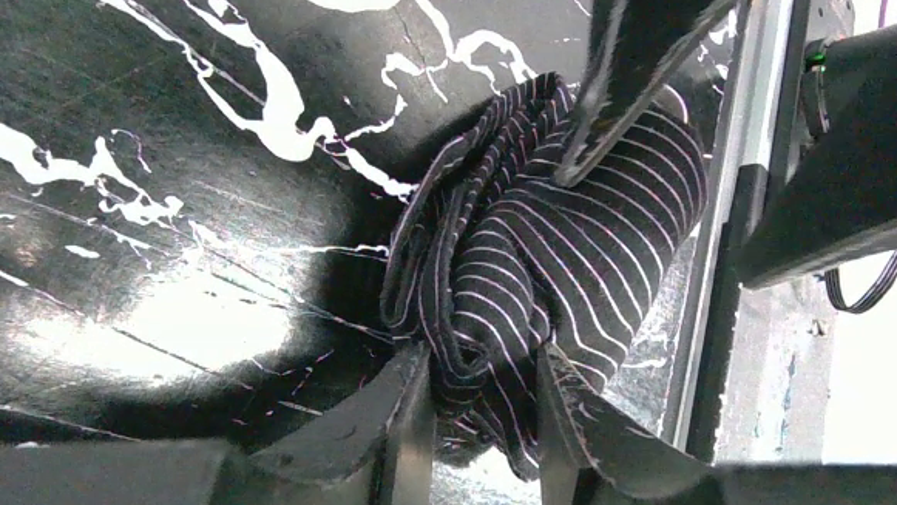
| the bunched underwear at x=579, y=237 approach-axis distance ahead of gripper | 0.024 m |
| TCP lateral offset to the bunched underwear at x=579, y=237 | Right 0.023 m |
